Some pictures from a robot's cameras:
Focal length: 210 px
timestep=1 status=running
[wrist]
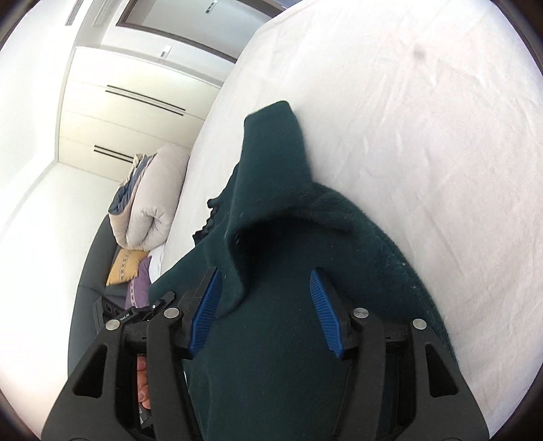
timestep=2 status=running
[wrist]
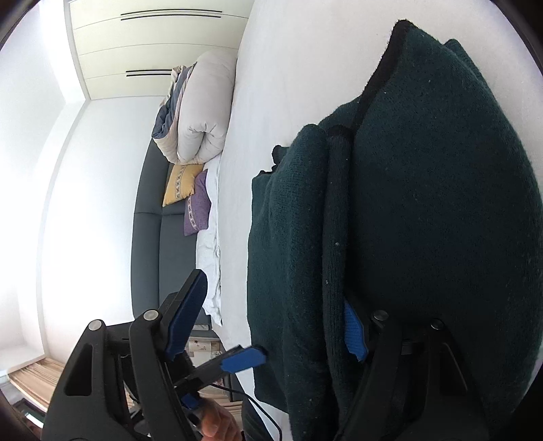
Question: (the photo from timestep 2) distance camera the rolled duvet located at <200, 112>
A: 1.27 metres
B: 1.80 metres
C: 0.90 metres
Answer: C

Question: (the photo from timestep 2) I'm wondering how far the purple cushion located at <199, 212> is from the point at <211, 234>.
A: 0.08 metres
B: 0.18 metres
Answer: B

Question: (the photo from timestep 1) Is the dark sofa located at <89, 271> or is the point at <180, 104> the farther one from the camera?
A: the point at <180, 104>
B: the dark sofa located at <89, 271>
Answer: A

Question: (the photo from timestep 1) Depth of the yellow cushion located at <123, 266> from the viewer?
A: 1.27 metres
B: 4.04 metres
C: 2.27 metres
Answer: A

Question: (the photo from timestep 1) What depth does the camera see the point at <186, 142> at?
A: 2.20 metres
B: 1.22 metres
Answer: A

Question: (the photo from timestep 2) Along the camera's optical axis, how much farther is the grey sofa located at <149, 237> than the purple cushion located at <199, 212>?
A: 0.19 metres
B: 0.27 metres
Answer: B

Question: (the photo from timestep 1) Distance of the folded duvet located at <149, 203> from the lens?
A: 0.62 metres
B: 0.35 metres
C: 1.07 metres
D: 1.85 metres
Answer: C

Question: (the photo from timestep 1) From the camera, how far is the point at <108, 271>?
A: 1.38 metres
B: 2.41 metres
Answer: A

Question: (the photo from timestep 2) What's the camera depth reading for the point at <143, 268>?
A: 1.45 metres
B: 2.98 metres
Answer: A

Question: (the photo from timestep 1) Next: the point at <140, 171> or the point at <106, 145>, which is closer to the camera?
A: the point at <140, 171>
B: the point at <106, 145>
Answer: A

